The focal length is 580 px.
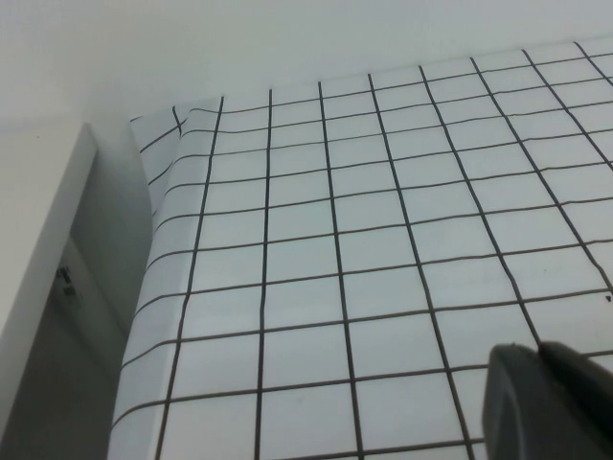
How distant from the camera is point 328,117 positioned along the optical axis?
524 mm

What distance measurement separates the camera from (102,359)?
2.345 feet

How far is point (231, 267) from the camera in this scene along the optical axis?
388 millimetres

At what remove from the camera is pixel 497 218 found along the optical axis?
1.285 feet

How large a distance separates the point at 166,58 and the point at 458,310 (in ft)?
1.201

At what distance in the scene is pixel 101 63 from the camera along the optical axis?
541mm

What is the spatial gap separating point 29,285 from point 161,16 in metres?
0.260

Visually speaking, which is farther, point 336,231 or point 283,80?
point 283,80

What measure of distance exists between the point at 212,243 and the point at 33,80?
280mm

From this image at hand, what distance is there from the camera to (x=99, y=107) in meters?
0.572

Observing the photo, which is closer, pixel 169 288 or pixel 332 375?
pixel 332 375

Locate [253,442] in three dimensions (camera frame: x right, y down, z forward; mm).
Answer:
(-25, 102, 290)

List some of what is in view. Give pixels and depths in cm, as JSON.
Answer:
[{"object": "white panel", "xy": [43, 249], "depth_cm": 44.5}]

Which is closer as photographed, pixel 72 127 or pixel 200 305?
pixel 200 305

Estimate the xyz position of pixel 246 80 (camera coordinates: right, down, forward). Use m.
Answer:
(-0.055, -0.153, 0.567)

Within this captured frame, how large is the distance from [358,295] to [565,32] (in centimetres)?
38.2

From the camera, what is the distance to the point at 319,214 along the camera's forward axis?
41.9 cm

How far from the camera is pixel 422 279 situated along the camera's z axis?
35.7cm
